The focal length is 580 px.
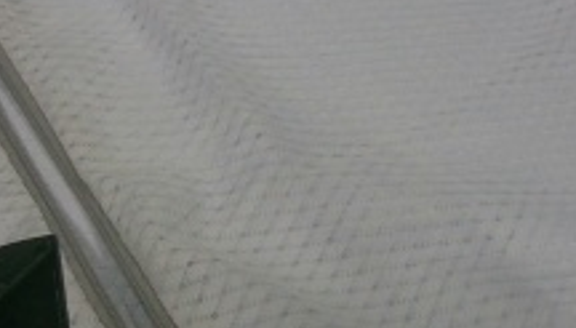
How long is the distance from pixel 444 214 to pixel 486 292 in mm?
29

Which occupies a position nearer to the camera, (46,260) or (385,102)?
(46,260)

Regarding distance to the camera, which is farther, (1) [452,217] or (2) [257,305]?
(1) [452,217]

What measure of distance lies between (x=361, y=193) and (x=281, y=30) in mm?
79

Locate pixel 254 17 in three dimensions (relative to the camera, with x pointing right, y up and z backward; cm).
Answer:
(-1.3, 5.7, -23.6)

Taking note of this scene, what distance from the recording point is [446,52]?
231mm

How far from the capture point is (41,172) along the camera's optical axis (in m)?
0.193

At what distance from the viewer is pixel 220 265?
0.564 feet

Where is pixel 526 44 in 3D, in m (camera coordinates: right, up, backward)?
(0.096, 0.048, -0.235)

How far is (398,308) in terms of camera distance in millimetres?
168

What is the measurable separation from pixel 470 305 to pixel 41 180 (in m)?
0.142

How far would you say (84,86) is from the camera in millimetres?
213

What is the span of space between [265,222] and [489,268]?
0.072 metres

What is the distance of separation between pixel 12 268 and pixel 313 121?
14.1cm

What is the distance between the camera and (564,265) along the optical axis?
18.0cm

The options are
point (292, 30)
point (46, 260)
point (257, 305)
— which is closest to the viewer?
point (46, 260)

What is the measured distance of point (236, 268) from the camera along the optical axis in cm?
17.2

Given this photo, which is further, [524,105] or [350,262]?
[524,105]

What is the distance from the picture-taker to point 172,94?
212mm

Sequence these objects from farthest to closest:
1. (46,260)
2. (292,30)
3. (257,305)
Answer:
(292,30)
(257,305)
(46,260)

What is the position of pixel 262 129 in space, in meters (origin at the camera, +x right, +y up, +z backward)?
(-0.009, 0.012, -0.205)

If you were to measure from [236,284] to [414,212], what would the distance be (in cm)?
6.3

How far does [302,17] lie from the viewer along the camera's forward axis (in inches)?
9.35
